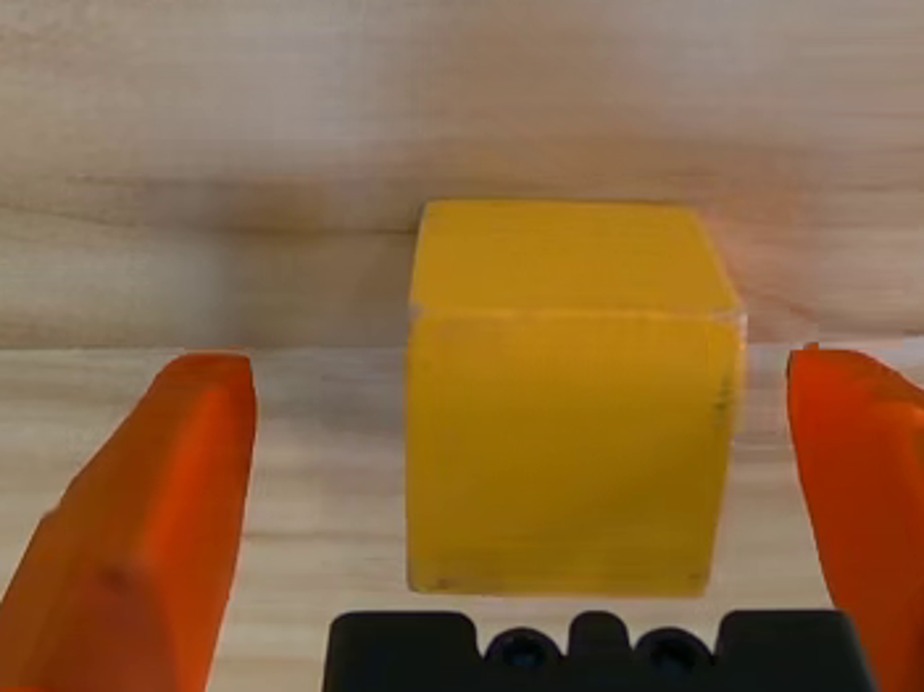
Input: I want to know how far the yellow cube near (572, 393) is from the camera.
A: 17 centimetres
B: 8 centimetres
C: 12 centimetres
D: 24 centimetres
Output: C
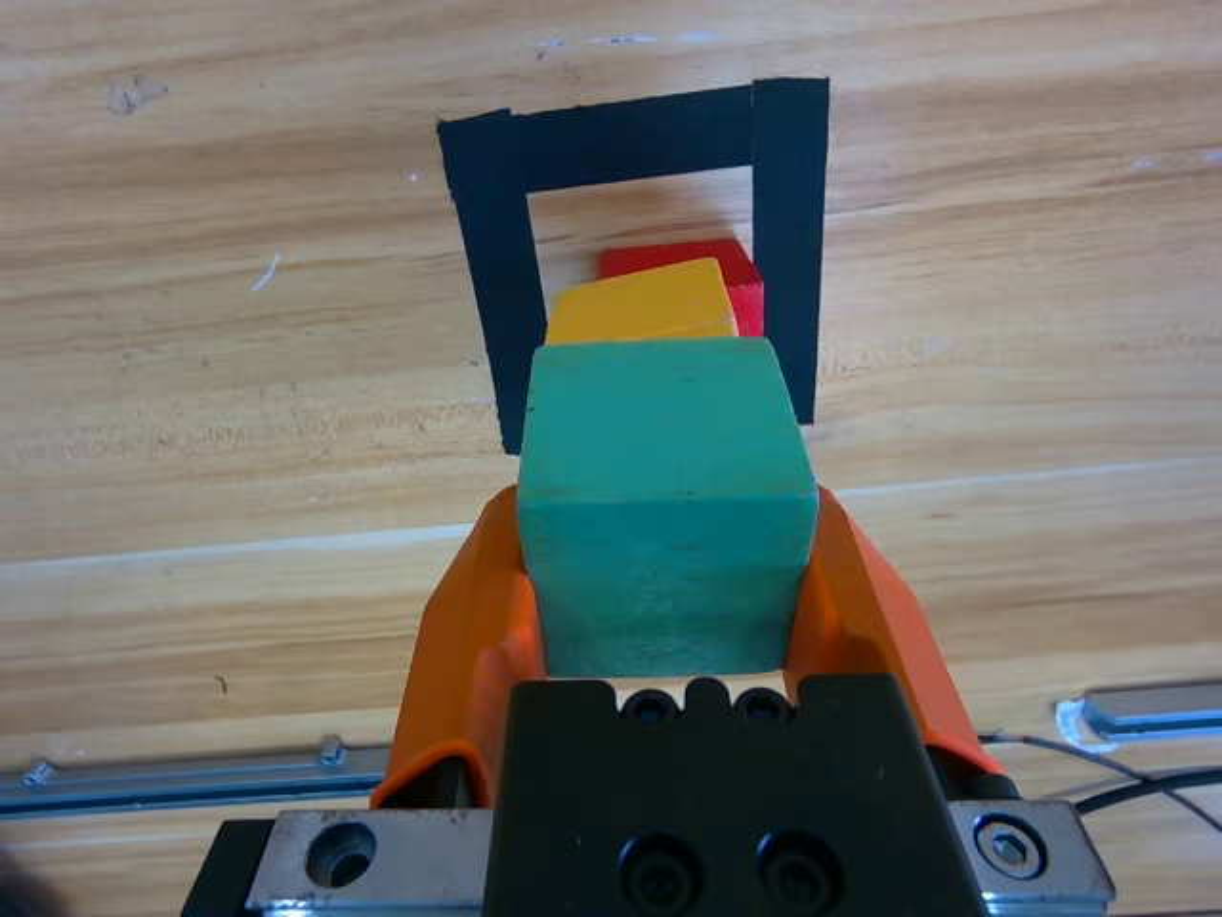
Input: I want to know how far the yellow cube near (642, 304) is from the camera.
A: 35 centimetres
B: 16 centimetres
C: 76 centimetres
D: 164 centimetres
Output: B
